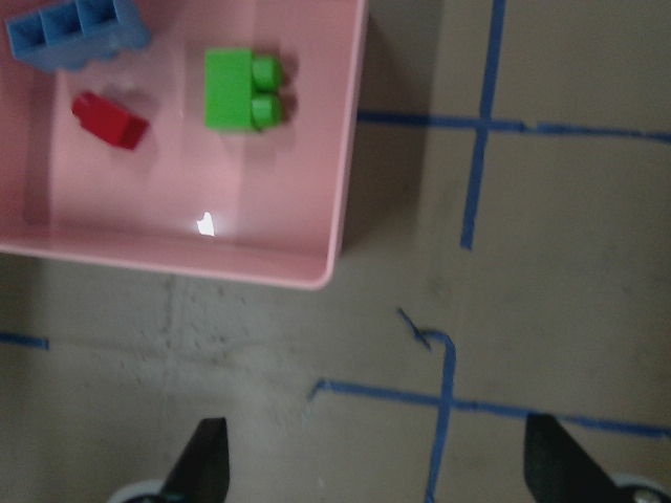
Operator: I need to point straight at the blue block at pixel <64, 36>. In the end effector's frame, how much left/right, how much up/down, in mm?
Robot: Move the gripper 233 millimeters left and 204 millimeters up.
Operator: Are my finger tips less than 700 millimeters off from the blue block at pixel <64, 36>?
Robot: yes
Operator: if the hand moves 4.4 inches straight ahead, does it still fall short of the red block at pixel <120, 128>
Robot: yes
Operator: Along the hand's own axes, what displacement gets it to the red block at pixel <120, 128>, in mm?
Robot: In the end effector's own frame, reaching the red block at pixel <120, 128> takes a move of 193 millimeters left, 132 millimeters up and 259 millimeters forward.
